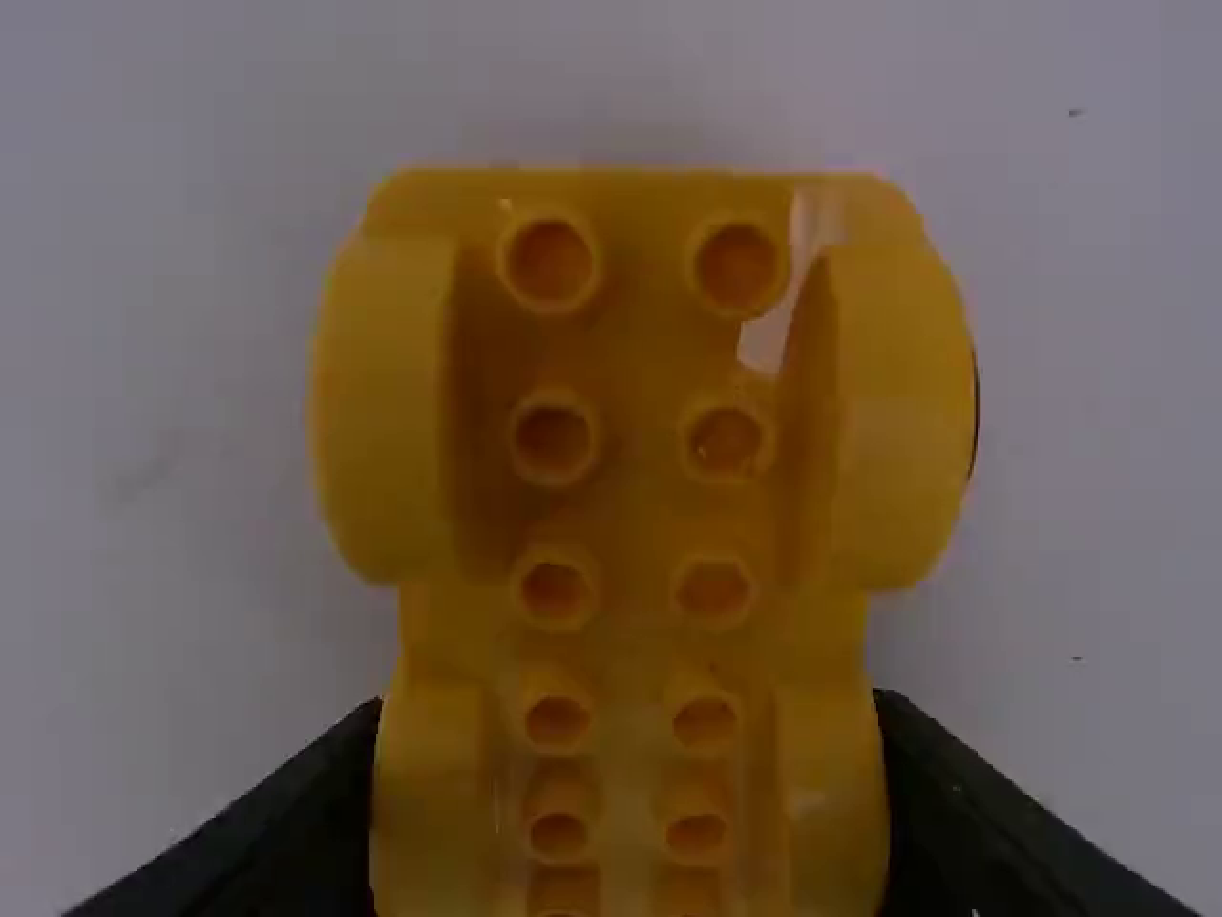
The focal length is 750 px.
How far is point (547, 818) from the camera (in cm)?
8.1
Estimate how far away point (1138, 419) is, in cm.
10.1
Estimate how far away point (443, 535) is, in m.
0.065
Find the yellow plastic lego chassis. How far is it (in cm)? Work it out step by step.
Pixel: (631, 362)
Opposite edges: (337, 542), (946, 542)
Span in pixels = 946 − 337 = 609 px
Real span ≈ 5.3 cm
Depth = focal length × real span / span in pixels = 750 × 5.3 / 609 = 6.5 cm
